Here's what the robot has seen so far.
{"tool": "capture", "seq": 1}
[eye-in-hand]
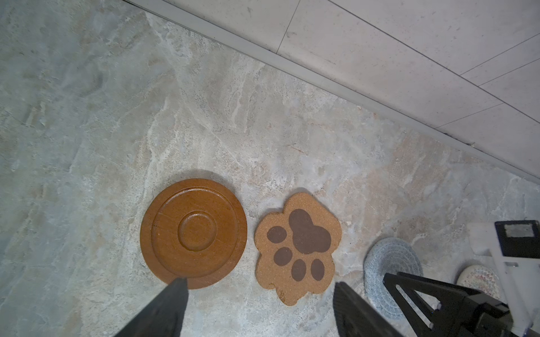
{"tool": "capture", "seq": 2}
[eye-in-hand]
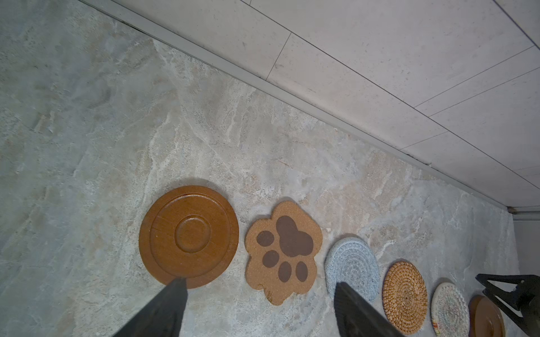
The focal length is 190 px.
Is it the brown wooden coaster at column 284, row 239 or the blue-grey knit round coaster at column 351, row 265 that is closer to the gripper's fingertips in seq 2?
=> the brown wooden coaster
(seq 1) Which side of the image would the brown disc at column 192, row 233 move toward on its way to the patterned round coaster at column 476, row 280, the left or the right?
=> right
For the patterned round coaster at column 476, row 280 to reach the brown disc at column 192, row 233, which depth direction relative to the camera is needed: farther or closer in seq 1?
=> closer
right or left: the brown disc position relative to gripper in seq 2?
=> left
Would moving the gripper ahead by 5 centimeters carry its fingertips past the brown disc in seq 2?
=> no
